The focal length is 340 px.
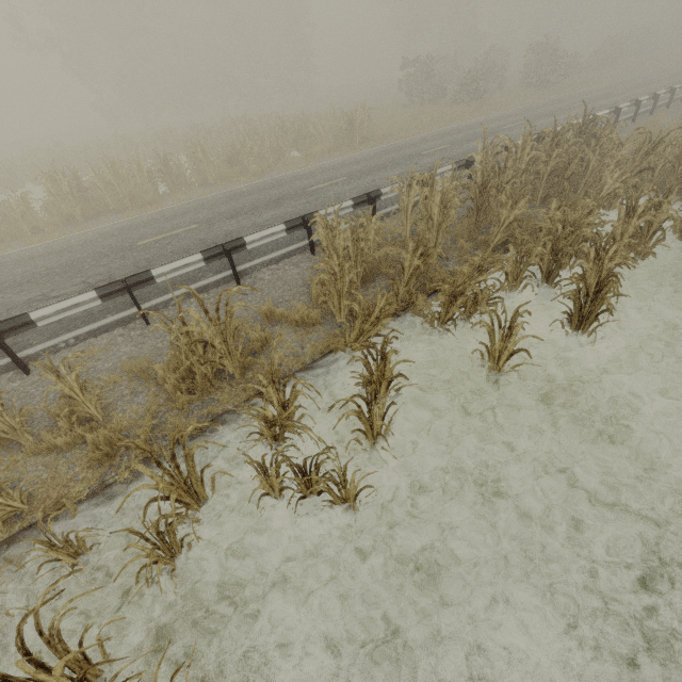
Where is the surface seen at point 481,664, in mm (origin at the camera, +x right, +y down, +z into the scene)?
(1283, 2960, 3121)

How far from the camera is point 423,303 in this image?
6133mm

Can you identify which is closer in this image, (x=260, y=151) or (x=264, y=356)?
(x=264, y=356)

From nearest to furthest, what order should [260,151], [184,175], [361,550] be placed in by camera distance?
[361,550] → [184,175] → [260,151]

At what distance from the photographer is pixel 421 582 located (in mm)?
3656

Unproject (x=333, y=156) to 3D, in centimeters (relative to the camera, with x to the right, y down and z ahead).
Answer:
(-41, -945, 1744)

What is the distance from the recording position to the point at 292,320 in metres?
6.11

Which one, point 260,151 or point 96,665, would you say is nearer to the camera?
point 96,665

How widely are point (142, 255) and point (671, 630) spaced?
37.2 feet

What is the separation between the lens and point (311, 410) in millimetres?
5473

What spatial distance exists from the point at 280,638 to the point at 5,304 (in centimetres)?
895

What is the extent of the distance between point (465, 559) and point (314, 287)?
477 centimetres

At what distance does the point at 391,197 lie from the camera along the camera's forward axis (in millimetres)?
10719

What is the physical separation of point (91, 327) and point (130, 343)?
1.05 m

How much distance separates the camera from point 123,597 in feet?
12.7

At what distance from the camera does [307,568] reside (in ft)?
12.7

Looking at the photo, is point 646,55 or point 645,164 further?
point 646,55

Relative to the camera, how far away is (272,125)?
21969mm

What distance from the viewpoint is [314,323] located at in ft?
20.2

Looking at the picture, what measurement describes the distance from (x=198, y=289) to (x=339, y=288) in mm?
3612

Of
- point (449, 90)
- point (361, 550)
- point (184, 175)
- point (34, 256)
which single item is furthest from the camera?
point (449, 90)
